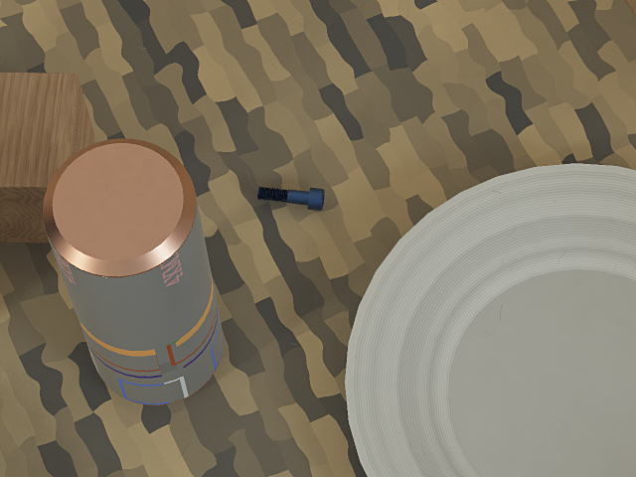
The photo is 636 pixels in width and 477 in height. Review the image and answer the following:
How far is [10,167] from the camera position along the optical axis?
74.6 centimetres

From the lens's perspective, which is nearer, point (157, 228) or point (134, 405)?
point (157, 228)

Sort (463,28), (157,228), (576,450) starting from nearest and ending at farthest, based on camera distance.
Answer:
(157,228) → (576,450) → (463,28)

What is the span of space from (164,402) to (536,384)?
14.8 centimetres

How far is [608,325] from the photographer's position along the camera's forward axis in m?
0.76

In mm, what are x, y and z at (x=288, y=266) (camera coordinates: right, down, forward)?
(-12, 12, 782)

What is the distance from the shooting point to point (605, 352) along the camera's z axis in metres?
0.76

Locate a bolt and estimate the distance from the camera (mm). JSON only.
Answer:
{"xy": [294, 197], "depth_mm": 787}

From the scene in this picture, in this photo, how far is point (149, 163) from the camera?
2.142 ft

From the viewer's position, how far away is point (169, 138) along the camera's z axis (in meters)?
0.81

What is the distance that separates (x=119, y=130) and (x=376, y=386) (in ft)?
0.54

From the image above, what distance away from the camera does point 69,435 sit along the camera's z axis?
0.75 meters

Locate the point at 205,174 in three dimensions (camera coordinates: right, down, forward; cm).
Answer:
(-4.8, -2.7, 80.1)

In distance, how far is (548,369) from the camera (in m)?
0.76

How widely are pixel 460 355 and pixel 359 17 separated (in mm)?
166

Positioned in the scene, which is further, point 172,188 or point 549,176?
point 549,176

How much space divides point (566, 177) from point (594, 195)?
0.01 metres

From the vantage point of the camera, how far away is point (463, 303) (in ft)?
2.51
